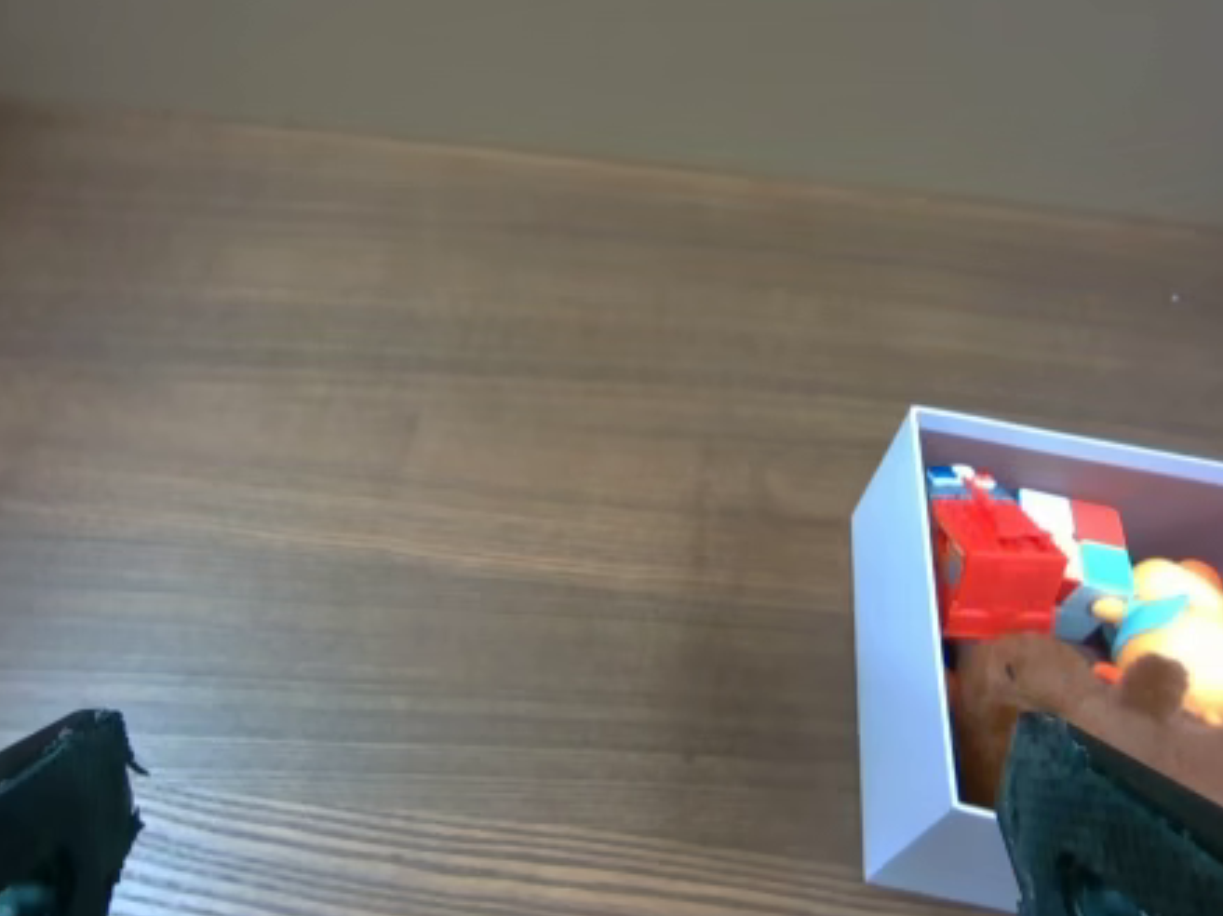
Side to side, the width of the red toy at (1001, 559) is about 5 centimetres.
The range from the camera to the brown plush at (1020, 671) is 36 centimetres.
